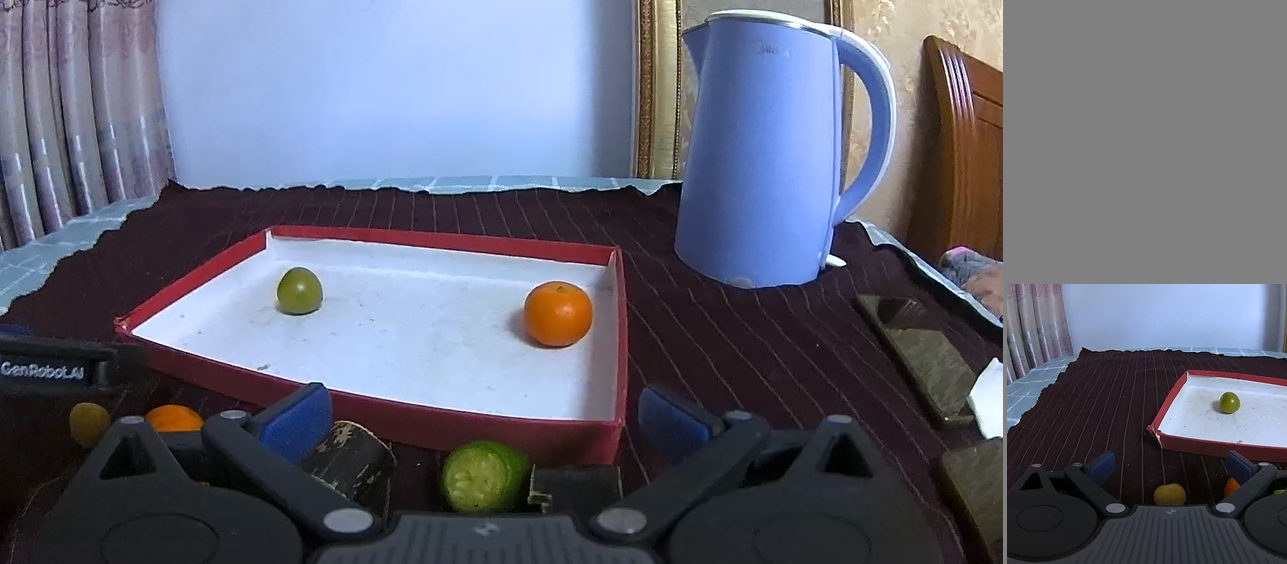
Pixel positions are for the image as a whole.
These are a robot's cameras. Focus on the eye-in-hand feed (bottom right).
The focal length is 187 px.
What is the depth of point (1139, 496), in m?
0.181
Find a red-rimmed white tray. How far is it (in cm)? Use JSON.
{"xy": [1260, 453], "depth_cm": 19.8}
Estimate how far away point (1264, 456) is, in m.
0.199
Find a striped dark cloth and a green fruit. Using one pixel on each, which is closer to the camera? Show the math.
Striped dark cloth: at (1084, 404), depth: about 34.8 cm
Green fruit: at (1229, 402), depth: about 28.5 cm
Comparison: 28.5 < 34.8
Answer: green fruit
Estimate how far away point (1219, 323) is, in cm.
81.2
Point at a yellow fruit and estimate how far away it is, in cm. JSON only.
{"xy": [1170, 494], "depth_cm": 16.2}
